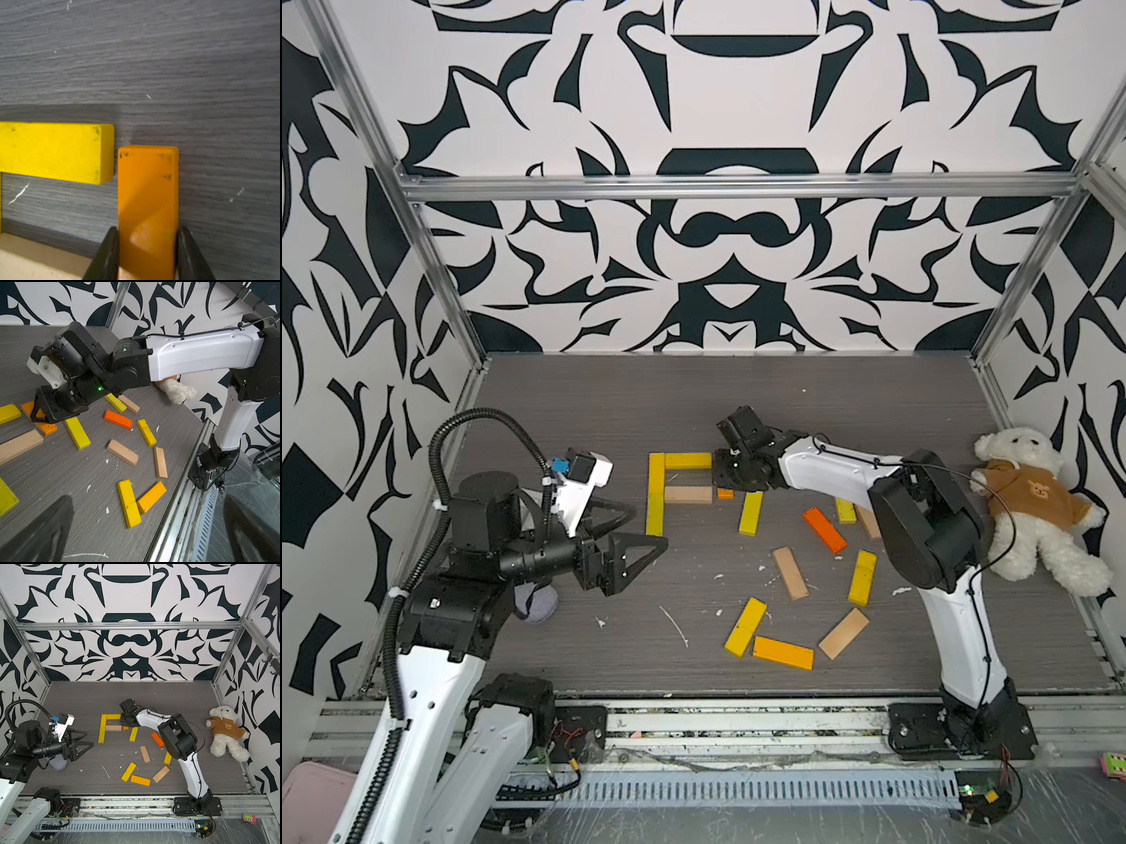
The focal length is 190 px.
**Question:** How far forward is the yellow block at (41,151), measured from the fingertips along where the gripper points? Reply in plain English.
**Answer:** Along where the gripper points, the separation between its tips and the yellow block at (41,151) is 1.0 inches.

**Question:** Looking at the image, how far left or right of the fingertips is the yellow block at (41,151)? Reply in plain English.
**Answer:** In the left-right direction, the yellow block at (41,151) is displaced from the claw by 2.5 inches left.

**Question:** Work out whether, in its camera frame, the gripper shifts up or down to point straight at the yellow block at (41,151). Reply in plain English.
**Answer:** Aiming the end effector at the yellow block at (41,151) requires, in the camera image, a move up.

